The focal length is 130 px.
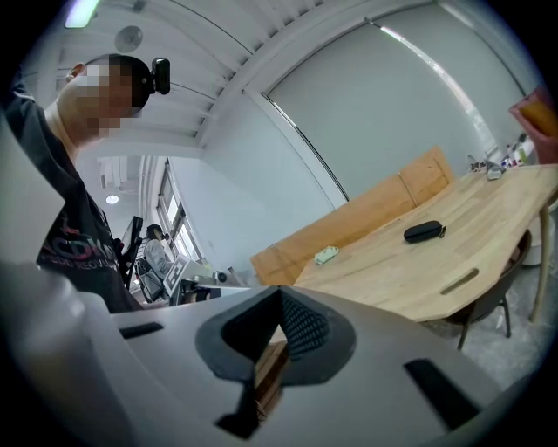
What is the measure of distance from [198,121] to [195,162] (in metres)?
0.648

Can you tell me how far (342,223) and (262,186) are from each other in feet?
2.666

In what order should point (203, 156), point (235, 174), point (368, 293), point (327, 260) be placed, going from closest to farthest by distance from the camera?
point (368, 293) → point (327, 260) → point (235, 174) → point (203, 156)

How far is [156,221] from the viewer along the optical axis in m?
3.988

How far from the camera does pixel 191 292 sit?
0.159 meters

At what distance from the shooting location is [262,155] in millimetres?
1214

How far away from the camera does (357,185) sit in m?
0.975

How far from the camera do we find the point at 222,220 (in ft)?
5.553

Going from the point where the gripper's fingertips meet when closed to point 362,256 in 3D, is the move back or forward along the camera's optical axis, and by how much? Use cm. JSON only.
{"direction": "forward", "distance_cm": 49.3}

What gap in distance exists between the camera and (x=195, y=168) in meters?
1.830

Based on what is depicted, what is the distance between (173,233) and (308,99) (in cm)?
471.9

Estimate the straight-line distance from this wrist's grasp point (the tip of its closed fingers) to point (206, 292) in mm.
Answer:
118

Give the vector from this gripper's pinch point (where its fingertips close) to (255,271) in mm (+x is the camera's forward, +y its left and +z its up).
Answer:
(1328, 254, -548)

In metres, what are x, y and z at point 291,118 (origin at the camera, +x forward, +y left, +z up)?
(1.136, -0.133, 1.035)

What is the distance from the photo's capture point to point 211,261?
6.801 ft

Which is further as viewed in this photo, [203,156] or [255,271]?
[203,156]

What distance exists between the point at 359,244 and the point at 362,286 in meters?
0.433

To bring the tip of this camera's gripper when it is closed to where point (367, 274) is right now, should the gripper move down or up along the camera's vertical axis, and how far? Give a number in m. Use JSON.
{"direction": "down", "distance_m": 0.167}

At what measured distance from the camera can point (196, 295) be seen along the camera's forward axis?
156 millimetres

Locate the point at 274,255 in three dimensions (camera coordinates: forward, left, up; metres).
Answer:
(1.276, 0.044, -0.355)

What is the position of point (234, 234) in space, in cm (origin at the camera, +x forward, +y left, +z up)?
(162.6, 57.2, -18.9)

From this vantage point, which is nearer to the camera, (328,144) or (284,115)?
(328,144)

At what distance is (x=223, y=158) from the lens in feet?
4.854

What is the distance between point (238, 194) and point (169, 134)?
1.308 meters

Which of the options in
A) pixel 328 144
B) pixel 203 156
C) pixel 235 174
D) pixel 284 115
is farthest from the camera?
pixel 203 156

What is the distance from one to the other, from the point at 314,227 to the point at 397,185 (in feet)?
2.251

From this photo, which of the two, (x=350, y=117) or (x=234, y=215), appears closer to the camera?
(x=350, y=117)
